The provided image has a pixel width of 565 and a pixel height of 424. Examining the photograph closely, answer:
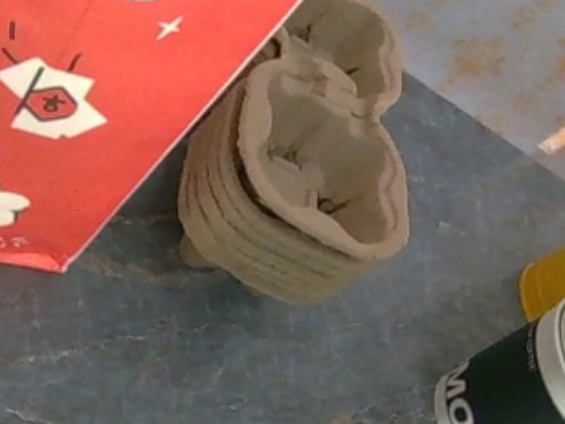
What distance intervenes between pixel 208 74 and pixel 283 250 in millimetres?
127

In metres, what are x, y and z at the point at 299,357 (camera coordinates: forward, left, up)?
(0.423, -0.010, -0.085)

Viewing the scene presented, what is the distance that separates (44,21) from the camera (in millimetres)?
212

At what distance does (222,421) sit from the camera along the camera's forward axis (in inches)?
14.74

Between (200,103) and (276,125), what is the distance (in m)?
0.15

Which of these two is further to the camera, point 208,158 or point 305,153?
point 305,153

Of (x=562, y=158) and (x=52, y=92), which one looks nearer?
(x=52, y=92)

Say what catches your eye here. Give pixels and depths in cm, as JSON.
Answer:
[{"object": "cardboard carrier", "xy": [299, 173], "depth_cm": 41.1}]

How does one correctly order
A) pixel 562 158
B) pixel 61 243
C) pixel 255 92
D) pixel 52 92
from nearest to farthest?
pixel 52 92 → pixel 61 243 → pixel 255 92 → pixel 562 158

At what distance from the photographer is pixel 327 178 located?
40.8cm

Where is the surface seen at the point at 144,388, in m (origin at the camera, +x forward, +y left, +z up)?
(0.358, 0.068, -0.086)

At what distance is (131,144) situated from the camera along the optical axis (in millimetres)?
268

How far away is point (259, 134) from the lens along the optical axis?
344 mm

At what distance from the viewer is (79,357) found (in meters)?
0.35

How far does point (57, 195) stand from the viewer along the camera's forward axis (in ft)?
0.96

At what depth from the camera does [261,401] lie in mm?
394

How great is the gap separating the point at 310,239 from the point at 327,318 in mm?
120

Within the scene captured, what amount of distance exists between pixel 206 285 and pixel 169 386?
0.06m
